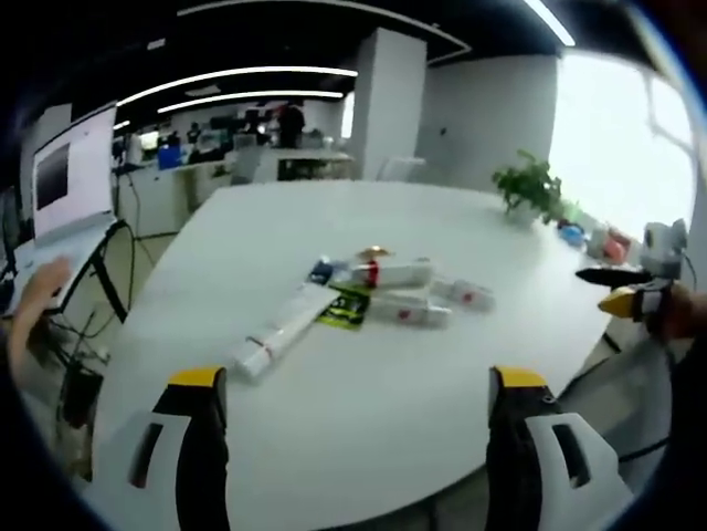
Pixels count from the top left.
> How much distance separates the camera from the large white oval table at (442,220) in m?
About 0.76 m.
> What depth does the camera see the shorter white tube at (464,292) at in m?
About 0.37 m.
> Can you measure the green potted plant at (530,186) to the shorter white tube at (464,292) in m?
About 0.77 m.
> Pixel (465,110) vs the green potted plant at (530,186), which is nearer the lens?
The green potted plant at (530,186).
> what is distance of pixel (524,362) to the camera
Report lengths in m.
About 0.27 m.
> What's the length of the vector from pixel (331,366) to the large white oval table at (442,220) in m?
About 0.65 m.
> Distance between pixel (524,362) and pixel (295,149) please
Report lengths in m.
About 3.48 m.
